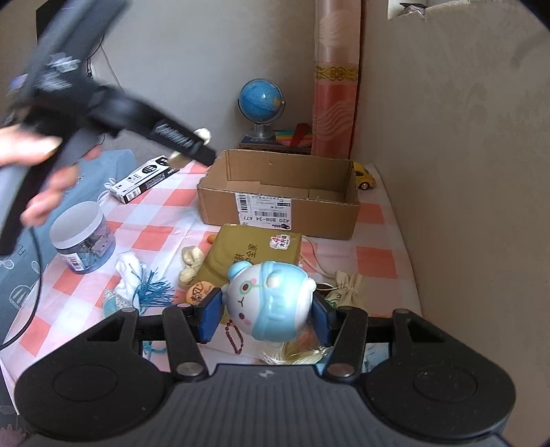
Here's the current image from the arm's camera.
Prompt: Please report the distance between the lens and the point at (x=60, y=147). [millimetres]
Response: I'd say 106 mm.

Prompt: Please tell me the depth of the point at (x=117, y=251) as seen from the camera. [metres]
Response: Maybe 0.355 m.

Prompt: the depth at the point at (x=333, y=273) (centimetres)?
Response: That's 31.7 cm.

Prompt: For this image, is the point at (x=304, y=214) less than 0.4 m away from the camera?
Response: yep

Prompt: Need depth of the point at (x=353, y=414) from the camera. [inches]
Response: Approximately 1.6 in.

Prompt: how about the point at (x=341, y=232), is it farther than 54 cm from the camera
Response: nope

